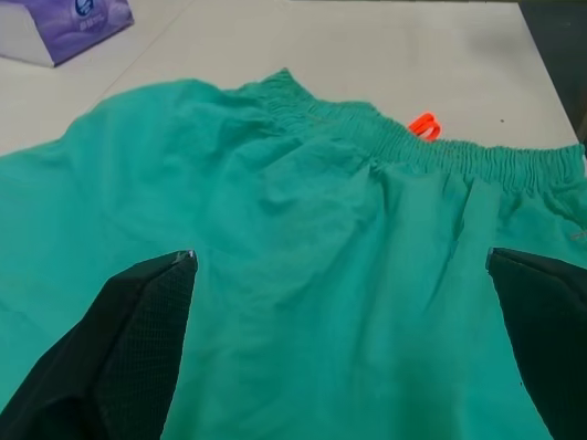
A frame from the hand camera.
Tell me the distance from the viewpoint to pixel (461, 19). Measure in centimeters. Format: JSON
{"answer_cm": 43.8}
Let me know the depth of pixel (196, 243). Measure in centimeters. Format: JSON
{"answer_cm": 22.1}
How far is pixel (196, 243) located from pixel (456, 327) (centimeters)? Format: JSON
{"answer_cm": 12.9}
In this image, is pixel (450, 219) over 30 cm away from the camera? Format: JSON
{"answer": false}
Depth ordering question: pixel (18, 56) in front of pixel (456, 327) relative to the camera? Format: JSON
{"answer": false}
pixel (60, 396) or pixel (332, 283) nearer to camera
Format: JSON
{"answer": "pixel (60, 396)"}
How far apart are pixel (461, 19) and pixel (332, 283) in real space, point to point (centimeters)? Format: JSON
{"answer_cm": 37.4}
dist pixel (60, 396) to pixel (18, 56) (centimeters)? Format: JSON
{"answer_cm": 52.7}
